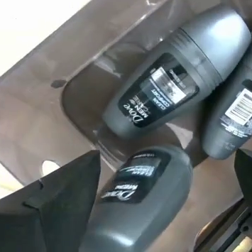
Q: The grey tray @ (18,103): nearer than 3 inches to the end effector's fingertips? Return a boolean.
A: False
